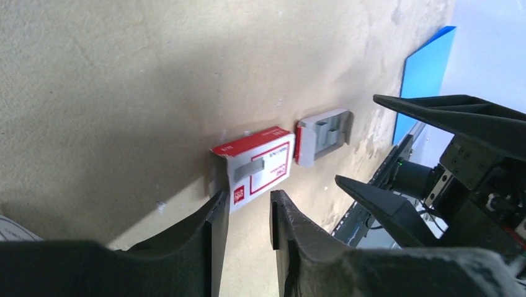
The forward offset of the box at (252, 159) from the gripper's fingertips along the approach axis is 0.026 m.
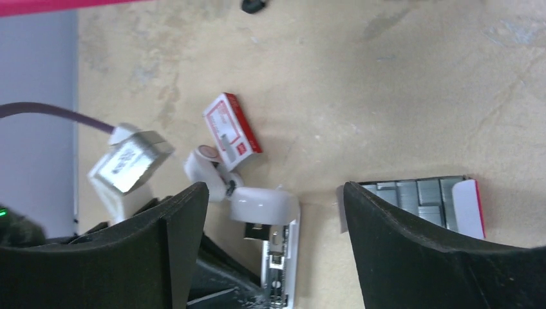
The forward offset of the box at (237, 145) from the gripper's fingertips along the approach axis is 0.091 m.
